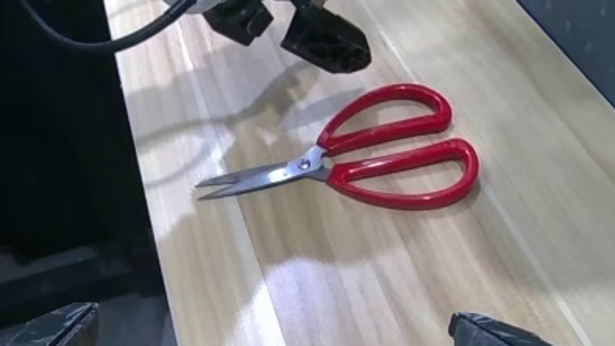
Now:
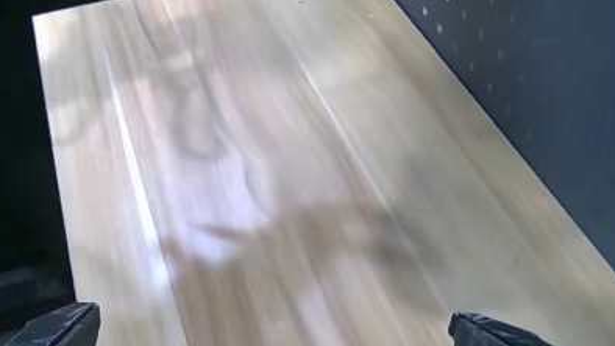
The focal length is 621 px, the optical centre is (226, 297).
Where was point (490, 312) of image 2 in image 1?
[596, 285]
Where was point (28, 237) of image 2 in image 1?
[90, 216]
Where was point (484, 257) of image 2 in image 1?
[586, 227]
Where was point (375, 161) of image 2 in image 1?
[464, 128]
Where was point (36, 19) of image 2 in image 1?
out of view
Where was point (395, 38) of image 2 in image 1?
out of view
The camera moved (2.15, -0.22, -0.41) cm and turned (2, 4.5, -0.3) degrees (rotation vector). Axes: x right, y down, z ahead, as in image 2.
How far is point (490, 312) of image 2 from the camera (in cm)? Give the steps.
Same point in image 1: (596, 285)
Lens distortion: small
Corrected for the turn = (596, 285) rotated by (-2, -4.5, 0.3) degrees = (533, 308)
Disparity in x = 533 − 490 = 43 px
Pixels from centre = 533 − 226 = 307 px
Depth = (focal length × move right − pixels from centre × move ahead) / disparity = (621 × 2.15 − 307 × (-0.41)) / 43 = (1335.15 − (-125.87)) / 43 = 1461.02 / 43 = 34.0 cm
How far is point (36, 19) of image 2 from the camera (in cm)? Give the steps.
Same point in image 1: out of view, so can't triangulate
Estimated depth ≈ 51.8 cm
